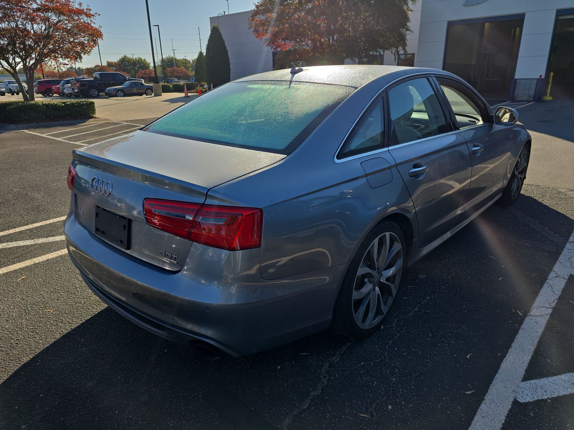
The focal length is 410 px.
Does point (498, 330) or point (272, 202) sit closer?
point (272, 202)

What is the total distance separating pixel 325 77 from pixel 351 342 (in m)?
1.78

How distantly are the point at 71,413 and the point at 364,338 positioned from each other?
1659 millimetres

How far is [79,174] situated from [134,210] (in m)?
0.70

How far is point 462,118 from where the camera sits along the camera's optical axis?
156 inches

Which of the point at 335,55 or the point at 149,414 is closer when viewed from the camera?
the point at 149,414

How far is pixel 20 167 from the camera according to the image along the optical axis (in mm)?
7434

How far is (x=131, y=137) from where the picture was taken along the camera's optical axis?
271 centimetres

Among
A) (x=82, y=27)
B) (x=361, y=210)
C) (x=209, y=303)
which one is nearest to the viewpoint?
(x=209, y=303)

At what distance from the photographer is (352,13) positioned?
2112 centimetres

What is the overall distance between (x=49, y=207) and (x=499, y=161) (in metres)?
5.16

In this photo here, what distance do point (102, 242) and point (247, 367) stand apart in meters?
1.09

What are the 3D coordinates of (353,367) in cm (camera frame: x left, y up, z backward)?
(-38, -88, -238)

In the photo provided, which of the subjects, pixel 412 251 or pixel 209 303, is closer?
pixel 209 303

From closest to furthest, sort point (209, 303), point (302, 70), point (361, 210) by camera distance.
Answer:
point (209, 303) → point (361, 210) → point (302, 70)

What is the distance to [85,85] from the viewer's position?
30.2 metres

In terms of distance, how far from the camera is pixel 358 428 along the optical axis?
1.98 m

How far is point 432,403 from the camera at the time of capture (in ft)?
6.98

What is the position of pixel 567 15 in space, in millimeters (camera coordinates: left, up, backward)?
(-12599, 8967, -18672)

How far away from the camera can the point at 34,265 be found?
11.8ft

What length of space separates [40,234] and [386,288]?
3.57 m

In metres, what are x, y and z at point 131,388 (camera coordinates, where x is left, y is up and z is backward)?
(0.84, -0.93, -2.22)

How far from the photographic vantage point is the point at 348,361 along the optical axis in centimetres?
244
